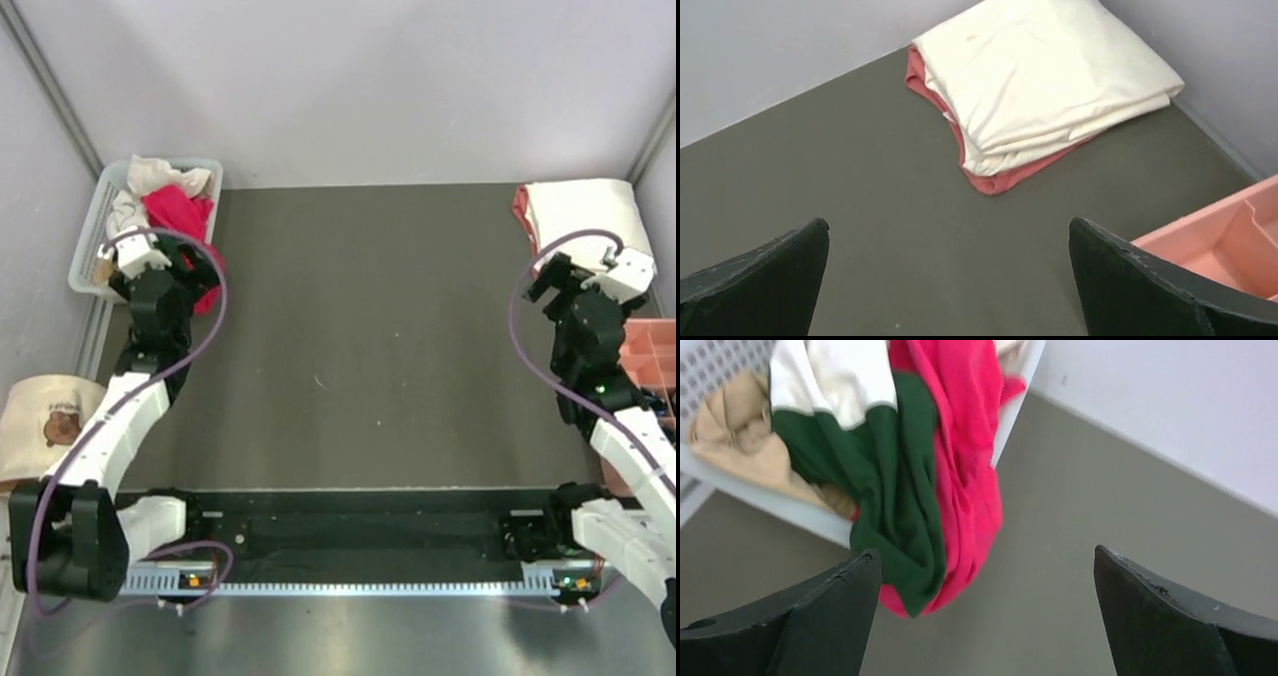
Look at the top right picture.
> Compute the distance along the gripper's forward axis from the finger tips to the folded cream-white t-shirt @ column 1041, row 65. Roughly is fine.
About 30 cm, forward only.
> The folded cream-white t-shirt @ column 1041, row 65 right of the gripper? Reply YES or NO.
YES.
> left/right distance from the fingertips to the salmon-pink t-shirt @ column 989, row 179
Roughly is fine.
4 cm to the right, roughly.
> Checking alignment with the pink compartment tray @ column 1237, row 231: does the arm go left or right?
The pink compartment tray @ column 1237, row 231? right.
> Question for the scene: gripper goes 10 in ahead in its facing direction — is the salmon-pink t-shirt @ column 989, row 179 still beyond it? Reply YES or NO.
NO.
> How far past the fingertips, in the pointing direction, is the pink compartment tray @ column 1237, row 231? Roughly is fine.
8 cm forward.
